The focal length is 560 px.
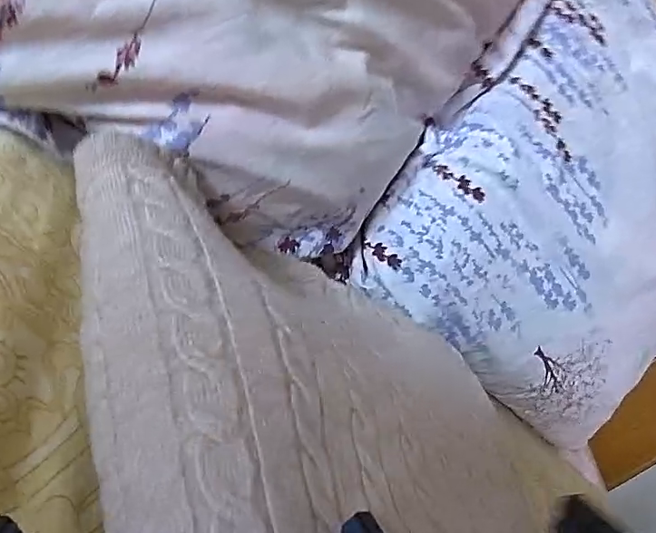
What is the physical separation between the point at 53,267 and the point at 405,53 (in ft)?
0.686

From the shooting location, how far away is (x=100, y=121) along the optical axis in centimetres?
22.3

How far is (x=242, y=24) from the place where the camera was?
0.224 m

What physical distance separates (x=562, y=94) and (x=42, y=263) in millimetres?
329

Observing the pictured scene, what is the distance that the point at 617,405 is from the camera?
19.25 inches

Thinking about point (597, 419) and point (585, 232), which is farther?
point (597, 419)

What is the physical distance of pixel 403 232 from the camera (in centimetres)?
33.4

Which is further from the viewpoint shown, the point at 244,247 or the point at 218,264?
the point at 244,247

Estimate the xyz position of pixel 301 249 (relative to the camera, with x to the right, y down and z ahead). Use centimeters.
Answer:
(-1.4, -0.9, 30.6)

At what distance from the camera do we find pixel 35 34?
0.588 ft

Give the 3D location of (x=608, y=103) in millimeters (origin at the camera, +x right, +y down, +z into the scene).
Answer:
(210, -127, 363)

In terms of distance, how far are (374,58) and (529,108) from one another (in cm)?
12.3

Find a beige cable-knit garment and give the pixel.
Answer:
[242,485]

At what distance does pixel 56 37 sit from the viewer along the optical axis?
18.4 cm

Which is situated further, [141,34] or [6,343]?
[141,34]

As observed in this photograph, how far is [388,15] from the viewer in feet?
0.866

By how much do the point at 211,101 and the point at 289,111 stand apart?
37 mm

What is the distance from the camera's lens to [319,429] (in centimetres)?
14.4
